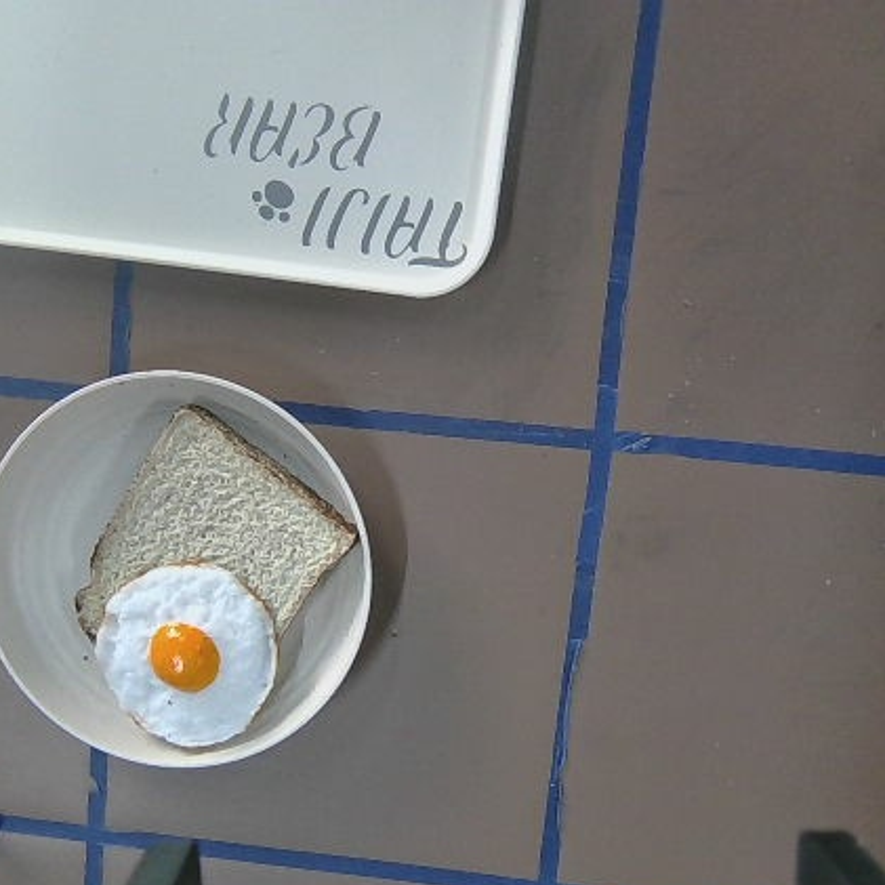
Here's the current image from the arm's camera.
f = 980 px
Query: Would someone who claims the fried egg located at (186,646) lies right of the image centre be mistaken?
Result: yes
Query: If the fried egg located at (186,646) gets towed away from the middle of the image, which side goes last, left or right?
Result: right
